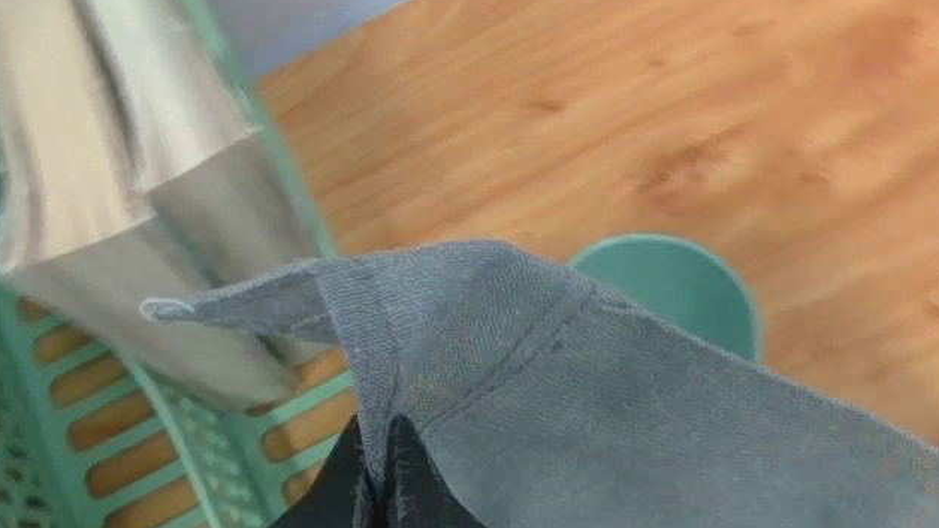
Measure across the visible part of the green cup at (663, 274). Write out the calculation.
Actual span ≈ 6.8 cm
Opposite edges: (599, 242), (759, 322)
Span in the image = √((759 − 599)² + (322 − 242)²) = 179 px
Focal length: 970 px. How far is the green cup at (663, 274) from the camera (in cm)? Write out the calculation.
Depth = focal length × actual span / span in the image = 970 × 6.8 / 179 = 36.8 cm
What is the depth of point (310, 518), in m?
0.099
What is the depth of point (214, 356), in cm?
35.7
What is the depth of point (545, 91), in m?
0.473
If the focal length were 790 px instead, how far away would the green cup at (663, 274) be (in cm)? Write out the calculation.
Depth = focal length × actual span / span in the image = 790 × 6.8 / 179 = 30.0 cm
